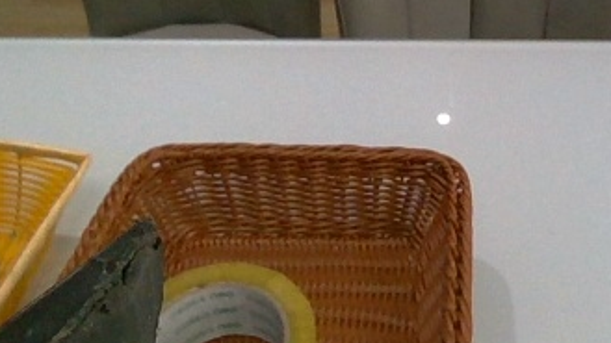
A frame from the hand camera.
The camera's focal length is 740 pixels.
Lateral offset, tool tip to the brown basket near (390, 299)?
2.1 cm to the left.
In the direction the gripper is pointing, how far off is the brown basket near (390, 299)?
27.6 cm.
